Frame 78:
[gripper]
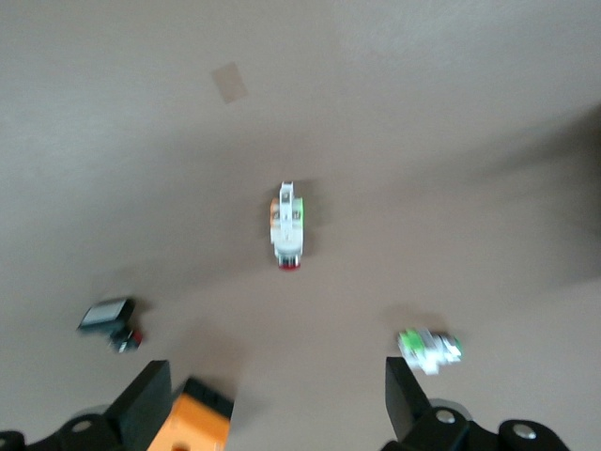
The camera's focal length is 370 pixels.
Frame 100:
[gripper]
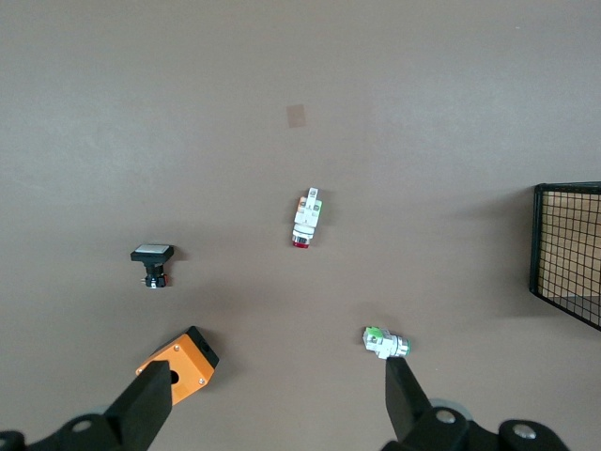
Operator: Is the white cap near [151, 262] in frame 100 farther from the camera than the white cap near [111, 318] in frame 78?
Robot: yes
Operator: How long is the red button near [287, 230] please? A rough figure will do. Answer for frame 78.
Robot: 3 inches
